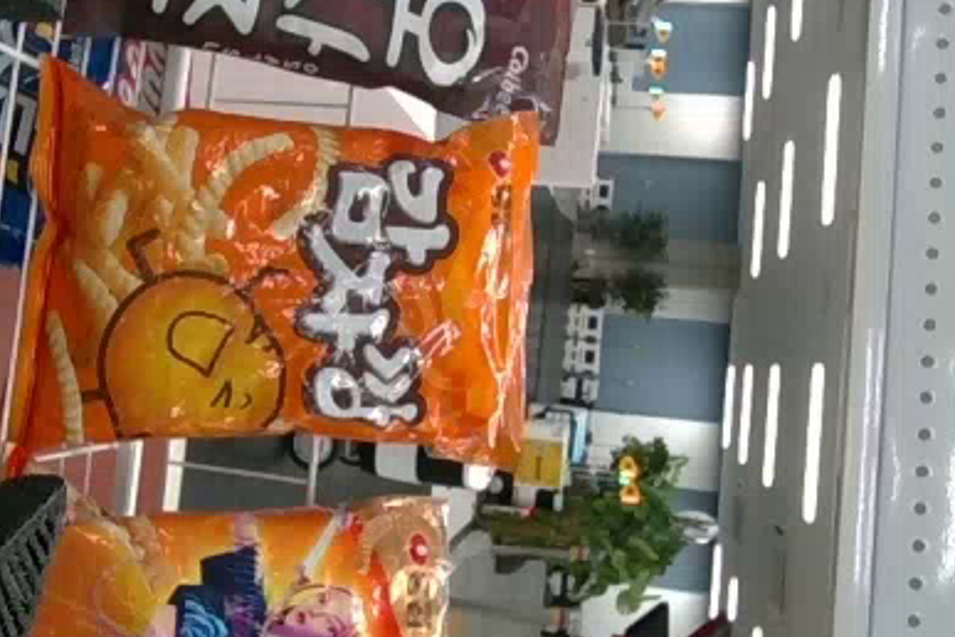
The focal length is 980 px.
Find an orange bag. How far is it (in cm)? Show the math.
Position in the image: (243, 275)
Endpoints: (33, 266), (525, 305)
Size in the image = √((525 - 33)² + (305 - 266)²) = 494 px
True size ≈ 22.2 cm
Depth = focal length · true size / size in the image = 980 · 22.2 / 494 = 44.0 cm
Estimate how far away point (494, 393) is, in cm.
45.2
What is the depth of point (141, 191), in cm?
39.2
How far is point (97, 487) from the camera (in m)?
0.473
